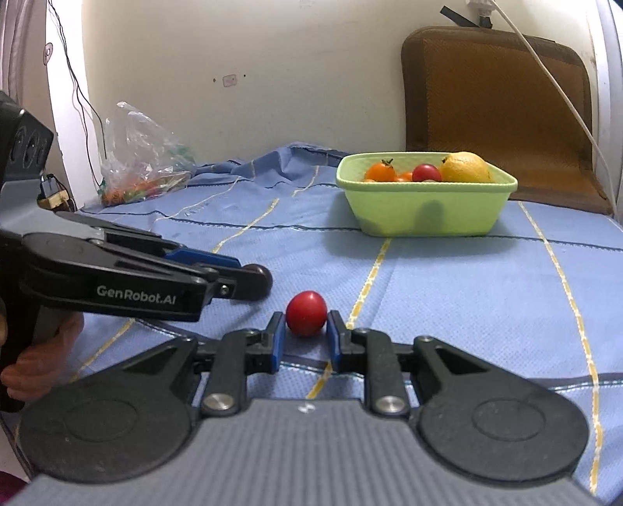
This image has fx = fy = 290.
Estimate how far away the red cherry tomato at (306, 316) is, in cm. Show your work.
Actual size ≈ 2.4 cm
Endpoints: (306, 290), (306, 338)
Size in pixels = 338 - 290 = 48 px
Depth = focal length · actual size / size in pixels = 290 · 2.4 / 48 = 14.5 cm
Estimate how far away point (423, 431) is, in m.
0.04
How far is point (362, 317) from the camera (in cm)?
16.6
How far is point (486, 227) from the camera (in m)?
0.22
